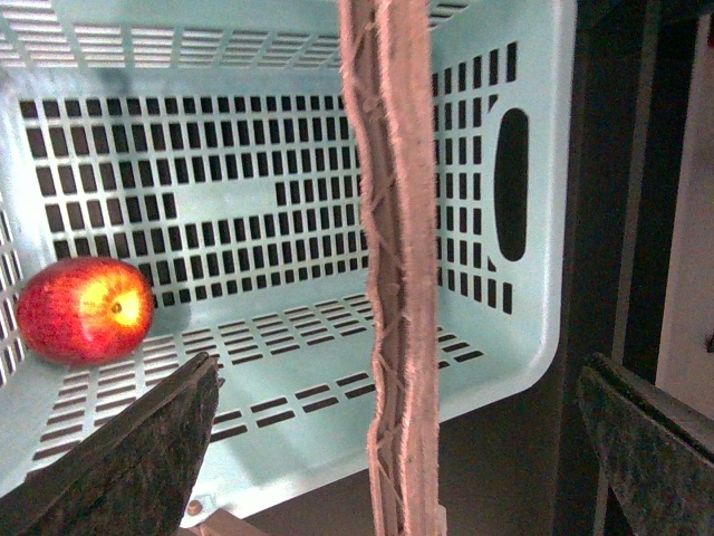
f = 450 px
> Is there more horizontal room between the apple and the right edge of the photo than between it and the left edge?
Yes.
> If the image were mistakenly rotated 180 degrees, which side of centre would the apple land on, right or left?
Right.
